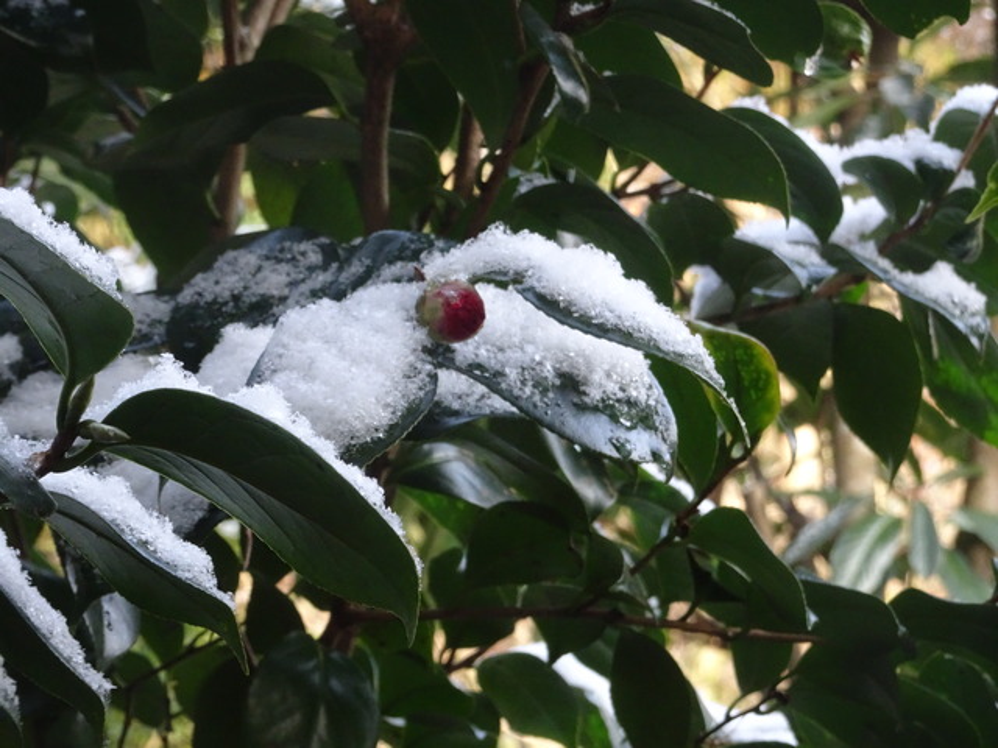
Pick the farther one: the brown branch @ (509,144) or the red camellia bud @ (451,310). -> The brown branch
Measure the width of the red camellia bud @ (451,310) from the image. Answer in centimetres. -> About 1.7 centimetres
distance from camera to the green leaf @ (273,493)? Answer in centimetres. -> About 40.2 centimetres
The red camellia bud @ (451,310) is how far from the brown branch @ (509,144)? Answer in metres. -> About 0.105 metres
